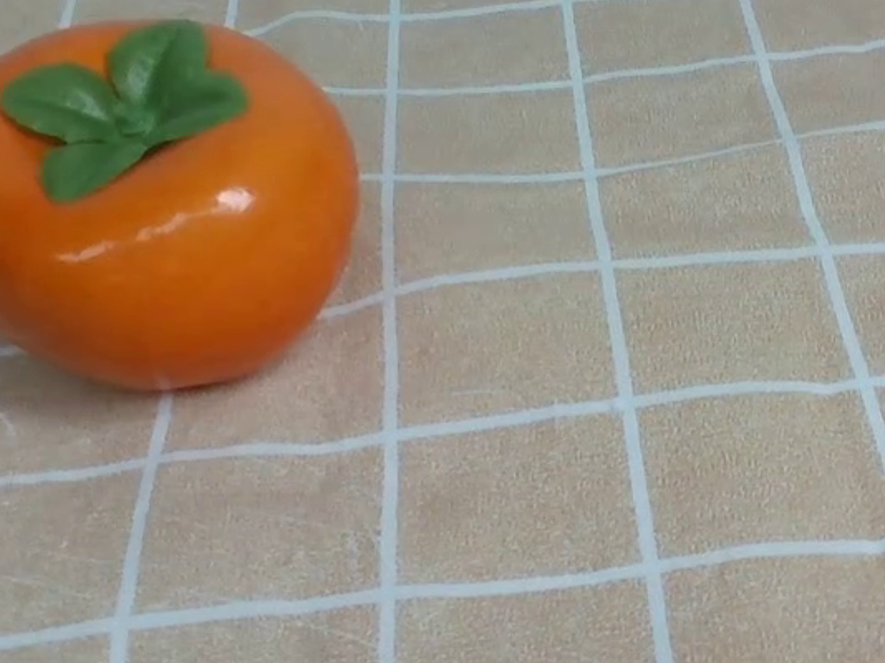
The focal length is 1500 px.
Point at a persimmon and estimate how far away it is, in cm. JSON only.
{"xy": [146, 221], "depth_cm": 28.1}
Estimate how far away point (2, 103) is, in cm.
30.0
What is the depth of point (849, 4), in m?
0.41
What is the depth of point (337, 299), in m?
0.33
